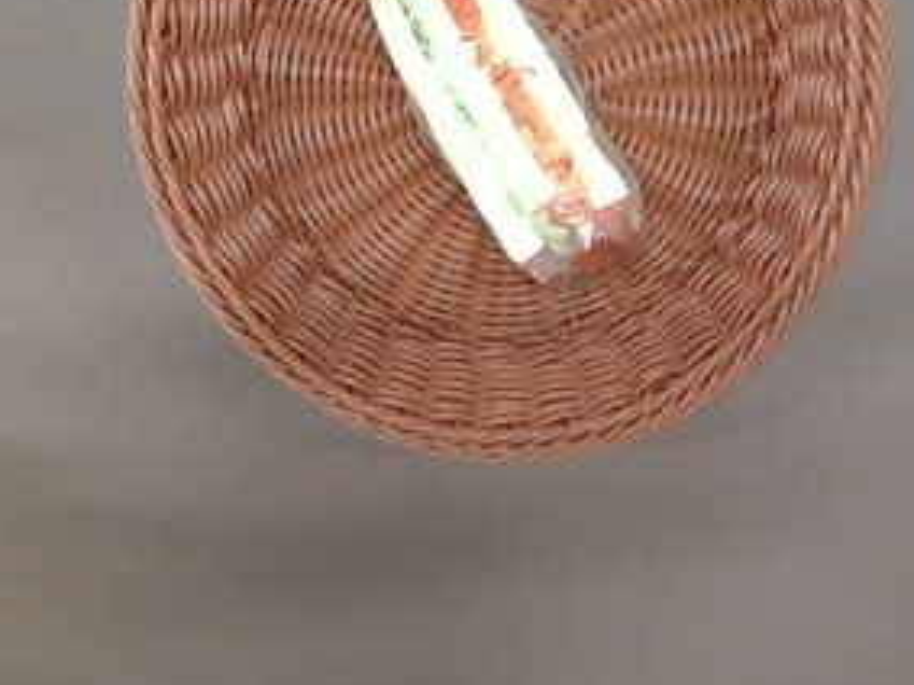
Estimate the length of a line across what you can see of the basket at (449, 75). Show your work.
Physical span ≈ 28.7 cm
Endpoints: (130, 75), (883, 75)
Apparent span = 883 − 130 = 753 px
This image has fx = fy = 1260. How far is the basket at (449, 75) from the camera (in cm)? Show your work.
Depth = focal length × physical span ÷ apparent span = 1260 × 28.7 ÷ 753 = 48.0 cm
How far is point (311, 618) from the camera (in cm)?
62.9
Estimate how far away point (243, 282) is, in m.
0.52
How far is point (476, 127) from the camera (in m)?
0.44
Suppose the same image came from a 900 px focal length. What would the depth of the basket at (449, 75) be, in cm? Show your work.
Depth = focal length × physical span ÷ apparent span = 900 × 28.7 ÷ 753 = 34.3 cm
